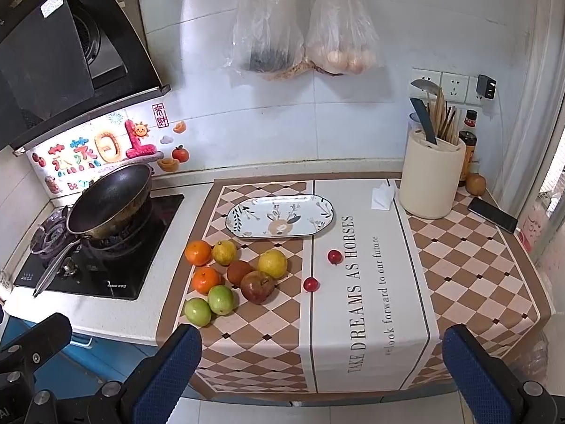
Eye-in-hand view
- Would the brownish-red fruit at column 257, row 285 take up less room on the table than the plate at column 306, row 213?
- yes
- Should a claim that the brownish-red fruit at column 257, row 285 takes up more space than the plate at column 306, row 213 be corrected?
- yes
